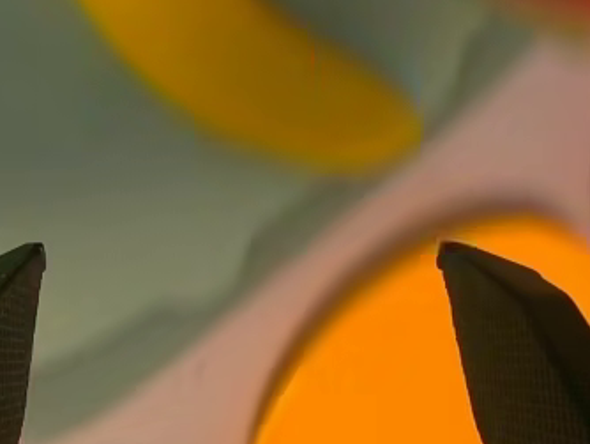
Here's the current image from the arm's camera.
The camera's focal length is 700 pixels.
Depth to the spot at pixel [57, 319], please. -> 21.5 centimetres.
The spot at pixel [299, 306]: more than 44 centimetres from the lens or not? -> Nope.
Need depth of the spot at pixel [504, 46] from the camera. -> 26.9 centimetres.
Please tell me the depth of the spot at pixel [370, 319] as seen from the camera. -> 28.1 centimetres.
Range to the spot at pixel [453, 126]? -> 27.2 centimetres.
Compare the spot at pixel [391, 163] with the spot at pixel [536, 345]: which one is closer to the camera? -> The spot at pixel [536, 345].
